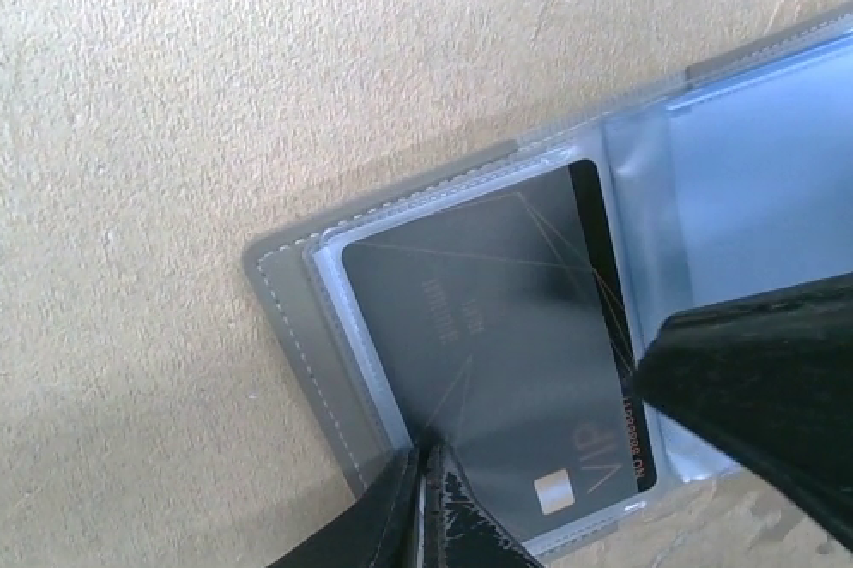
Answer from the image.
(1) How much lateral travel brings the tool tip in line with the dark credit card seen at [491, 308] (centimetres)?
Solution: Right: 1.5 centimetres
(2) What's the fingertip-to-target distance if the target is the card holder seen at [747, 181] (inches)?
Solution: Approx. 3.8 inches
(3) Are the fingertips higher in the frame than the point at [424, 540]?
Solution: Yes
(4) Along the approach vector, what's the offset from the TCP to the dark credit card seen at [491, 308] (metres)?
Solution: Approx. 0.023 metres
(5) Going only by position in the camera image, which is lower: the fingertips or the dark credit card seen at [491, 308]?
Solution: The fingertips
